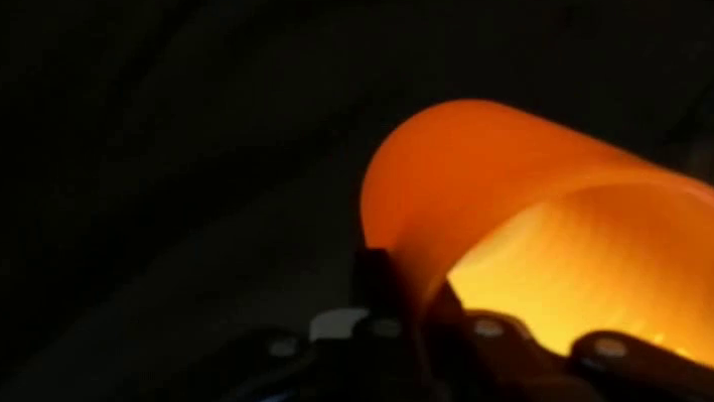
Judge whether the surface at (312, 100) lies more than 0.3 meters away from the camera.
yes
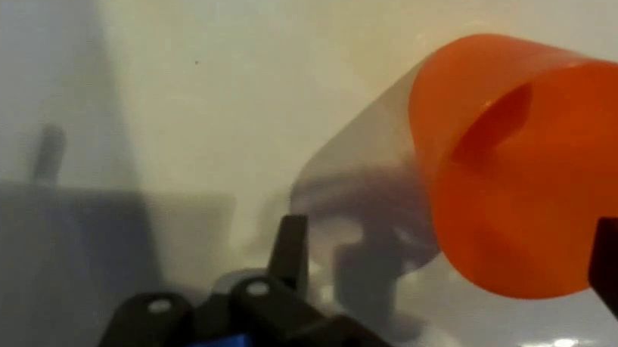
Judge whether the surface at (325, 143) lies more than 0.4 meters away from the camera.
no
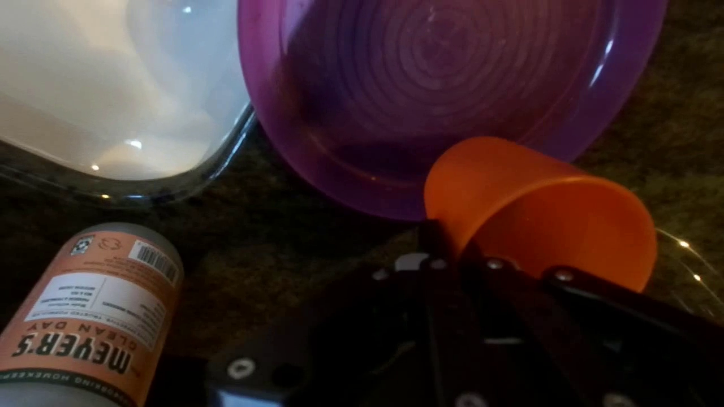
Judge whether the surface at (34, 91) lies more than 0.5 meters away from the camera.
no
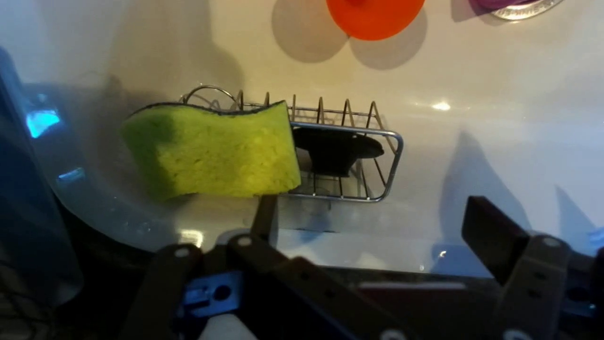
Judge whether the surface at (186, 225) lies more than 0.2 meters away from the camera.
yes
